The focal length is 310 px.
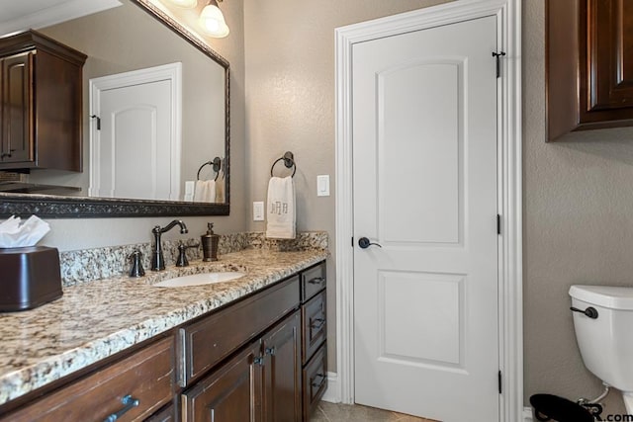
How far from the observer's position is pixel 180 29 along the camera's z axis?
4.93 feet

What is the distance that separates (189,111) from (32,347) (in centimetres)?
130

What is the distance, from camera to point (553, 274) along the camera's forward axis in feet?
4.90

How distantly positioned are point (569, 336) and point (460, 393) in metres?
0.59

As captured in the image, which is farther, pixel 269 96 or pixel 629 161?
pixel 269 96

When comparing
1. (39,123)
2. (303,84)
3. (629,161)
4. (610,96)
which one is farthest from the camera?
(303,84)

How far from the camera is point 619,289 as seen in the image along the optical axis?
136 cm

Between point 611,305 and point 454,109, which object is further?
point 454,109

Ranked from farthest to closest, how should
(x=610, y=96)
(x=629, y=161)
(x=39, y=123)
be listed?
1. (x=629, y=161)
2. (x=610, y=96)
3. (x=39, y=123)

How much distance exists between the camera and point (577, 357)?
146 centimetres

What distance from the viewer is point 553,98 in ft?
4.71

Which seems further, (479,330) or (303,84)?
(303,84)

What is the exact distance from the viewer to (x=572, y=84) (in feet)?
4.18

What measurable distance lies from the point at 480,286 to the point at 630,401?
0.65 metres

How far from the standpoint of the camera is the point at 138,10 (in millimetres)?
1297

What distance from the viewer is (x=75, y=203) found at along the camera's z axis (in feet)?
3.43

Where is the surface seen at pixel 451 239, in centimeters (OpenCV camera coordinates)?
(71, 15, 164)

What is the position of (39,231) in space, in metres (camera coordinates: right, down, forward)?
(-0.73, 0.05, 0.82)

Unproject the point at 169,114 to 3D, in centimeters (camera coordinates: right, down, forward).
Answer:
(-68, -45, 145)

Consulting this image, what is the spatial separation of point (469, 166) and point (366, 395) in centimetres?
140

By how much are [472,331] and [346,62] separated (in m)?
1.63

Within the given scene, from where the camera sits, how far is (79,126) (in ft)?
3.55

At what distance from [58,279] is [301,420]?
1.14 m
